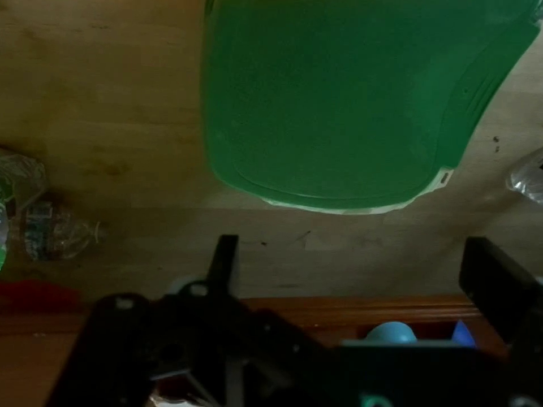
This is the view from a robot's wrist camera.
What's the camera's distance to pixel <191, 356>?

Its depth is about 114 millimeters.

Straight-line distance, pixel <90, 286> to pixel <315, 103>?

It comes to 465 millimeters.

In this picture, how far from the camera is pixel <64, 214>?

About 525 millimeters from the camera.

Measure how much further back pixel <90, 286> is relative to pixel <310, 100>.

303 millimeters farther.

Quick one: depth of pixel <448, 128>?

The depth is 321 millimeters.

Can you measure pixel <448, 128> to pixel <310, 100>?

Roughly 111 millimeters in a straight line.

Pixel <315, 103> is how far from the camera?

About 302 millimeters.

What depth would a depth sensor at the camera report for pixel <220, 268>?

Estimated at 129 millimeters.

